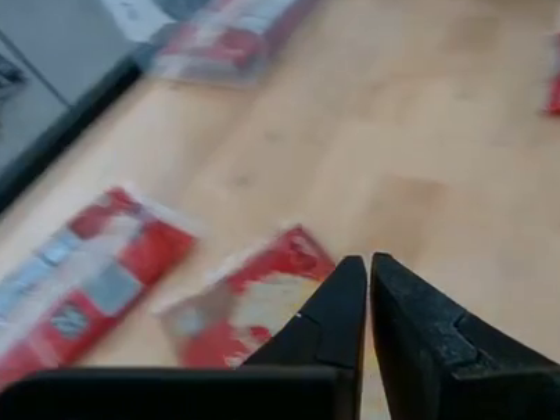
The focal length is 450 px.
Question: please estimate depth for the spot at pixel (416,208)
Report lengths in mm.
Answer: 291

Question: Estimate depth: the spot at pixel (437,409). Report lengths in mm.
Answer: 60

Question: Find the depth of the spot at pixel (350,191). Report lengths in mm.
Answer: 316

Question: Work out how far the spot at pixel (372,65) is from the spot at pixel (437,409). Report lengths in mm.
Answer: 383

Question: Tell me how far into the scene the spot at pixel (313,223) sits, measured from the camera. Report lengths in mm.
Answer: 307

